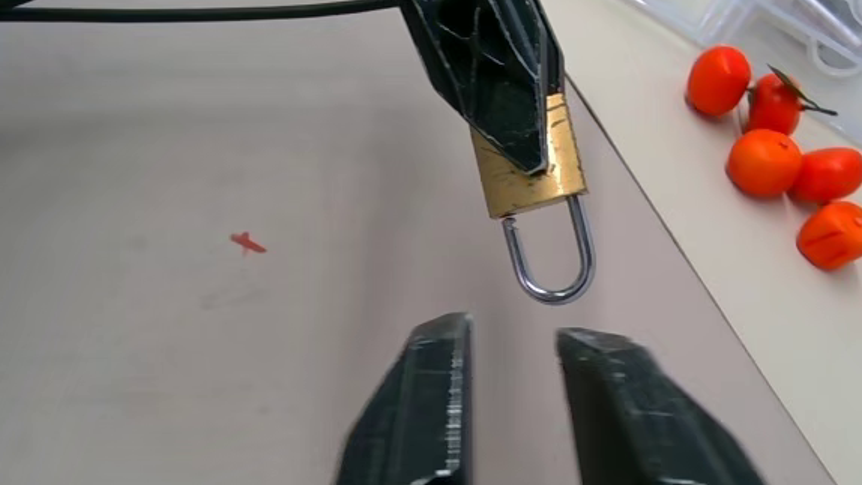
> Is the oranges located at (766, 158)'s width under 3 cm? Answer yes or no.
no
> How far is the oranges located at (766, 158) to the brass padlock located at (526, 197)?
27.8 cm
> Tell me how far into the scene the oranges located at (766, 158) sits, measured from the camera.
34.8 cm
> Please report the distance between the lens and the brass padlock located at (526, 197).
13.0 cm
